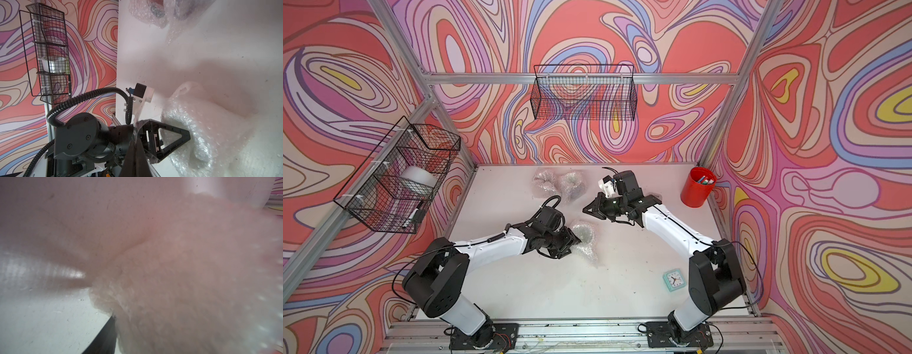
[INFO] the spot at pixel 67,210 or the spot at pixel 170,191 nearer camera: The spot at pixel 67,210
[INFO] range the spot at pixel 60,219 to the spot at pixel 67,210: 0.7 cm
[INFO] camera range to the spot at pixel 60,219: 6.3 cm
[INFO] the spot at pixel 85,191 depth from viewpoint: 6.4 cm
